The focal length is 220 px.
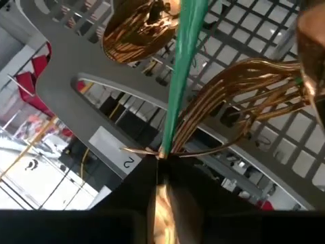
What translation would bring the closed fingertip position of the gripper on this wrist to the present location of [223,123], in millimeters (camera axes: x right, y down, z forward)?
(30, -20, 6)

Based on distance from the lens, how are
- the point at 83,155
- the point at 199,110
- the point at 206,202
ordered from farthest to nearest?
the point at 83,155 > the point at 199,110 > the point at 206,202

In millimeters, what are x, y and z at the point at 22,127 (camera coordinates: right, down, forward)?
(-2166, 89, 3193)

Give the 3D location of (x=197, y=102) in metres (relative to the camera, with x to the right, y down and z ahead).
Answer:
(0.017, -0.009, 0.106)

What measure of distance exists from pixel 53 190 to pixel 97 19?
11.316ft

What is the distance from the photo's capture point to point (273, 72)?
0.103m

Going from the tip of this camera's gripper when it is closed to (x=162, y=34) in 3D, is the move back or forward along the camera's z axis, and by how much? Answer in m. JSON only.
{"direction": "forward", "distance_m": 0.029}

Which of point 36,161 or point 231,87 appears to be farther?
point 36,161

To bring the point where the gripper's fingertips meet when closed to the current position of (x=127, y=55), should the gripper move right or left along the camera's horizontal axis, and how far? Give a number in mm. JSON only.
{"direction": "left", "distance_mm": 23}

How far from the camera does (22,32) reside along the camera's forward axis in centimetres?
363.3

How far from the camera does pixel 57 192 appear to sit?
303.8 cm

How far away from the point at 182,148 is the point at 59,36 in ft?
0.343

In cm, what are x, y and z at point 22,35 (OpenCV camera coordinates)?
(-246.3, -151.5, 363.5)

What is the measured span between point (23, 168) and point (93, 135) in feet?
11.521

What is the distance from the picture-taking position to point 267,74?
4.07 inches

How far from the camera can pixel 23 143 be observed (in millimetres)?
3272

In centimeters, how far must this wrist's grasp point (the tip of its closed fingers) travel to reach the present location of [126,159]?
2.2

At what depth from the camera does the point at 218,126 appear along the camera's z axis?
115 millimetres

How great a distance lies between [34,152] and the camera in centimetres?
306.7

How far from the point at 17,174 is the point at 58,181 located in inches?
22.32

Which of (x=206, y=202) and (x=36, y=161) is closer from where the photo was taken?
(x=206, y=202)

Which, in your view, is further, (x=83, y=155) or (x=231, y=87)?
(x=83, y=155)

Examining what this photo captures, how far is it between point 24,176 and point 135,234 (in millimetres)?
3601

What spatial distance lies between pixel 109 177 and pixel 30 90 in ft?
5.649

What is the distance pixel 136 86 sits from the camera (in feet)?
0.422

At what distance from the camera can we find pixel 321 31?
7.1cm

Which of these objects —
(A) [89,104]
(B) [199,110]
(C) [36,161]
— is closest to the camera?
(B) [199,110]
